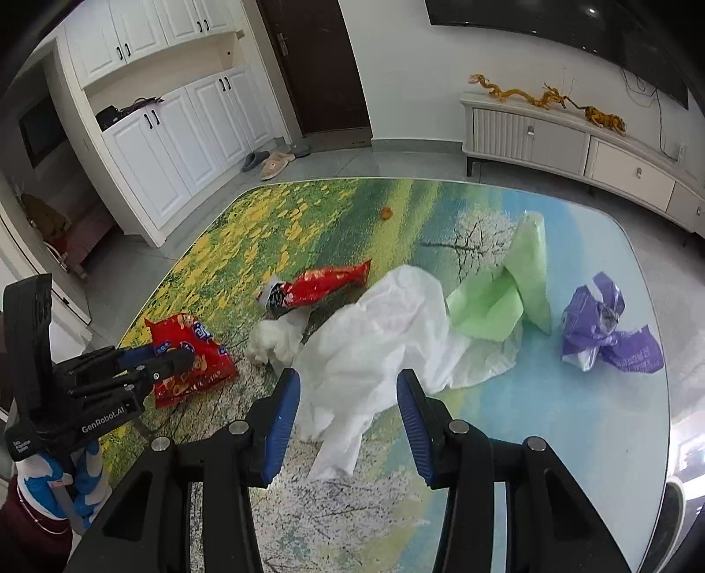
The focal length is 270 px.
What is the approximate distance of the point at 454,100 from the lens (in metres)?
1.077

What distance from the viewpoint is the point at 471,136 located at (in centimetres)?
98.4

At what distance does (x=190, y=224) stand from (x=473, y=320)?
1917mm

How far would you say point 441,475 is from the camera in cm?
6.4

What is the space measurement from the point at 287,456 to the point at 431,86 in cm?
166.5

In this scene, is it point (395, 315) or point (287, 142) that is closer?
point (395, 315)

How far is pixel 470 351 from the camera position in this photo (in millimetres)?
167

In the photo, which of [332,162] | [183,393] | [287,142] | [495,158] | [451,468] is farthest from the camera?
[287,142]

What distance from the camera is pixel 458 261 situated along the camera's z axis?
218 mm

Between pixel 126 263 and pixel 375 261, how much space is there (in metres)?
2.244

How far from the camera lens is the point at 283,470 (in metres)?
0.146

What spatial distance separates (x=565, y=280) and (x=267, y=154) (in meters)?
2.407

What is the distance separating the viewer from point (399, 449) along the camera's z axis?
0.465 feet

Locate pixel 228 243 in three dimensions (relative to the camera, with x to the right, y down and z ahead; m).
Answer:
(-0.159, -0.085, 0.328)

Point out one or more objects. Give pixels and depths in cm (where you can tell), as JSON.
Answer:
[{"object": "white tissue wad", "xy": [272, 340], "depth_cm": 18.1}, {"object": "purple bag", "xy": [604, 326]}, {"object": "green bag", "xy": [507, 291], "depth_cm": 15.1}, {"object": "large white plastic bag", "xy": [374, 344], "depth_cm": 14.5}, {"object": "small orange scrap", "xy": [386, 213], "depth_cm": 27.5}]

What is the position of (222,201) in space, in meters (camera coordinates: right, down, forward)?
(-0.871, -0.735, 1.640)

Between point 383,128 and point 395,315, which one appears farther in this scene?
point 383,128

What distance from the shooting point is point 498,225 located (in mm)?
234
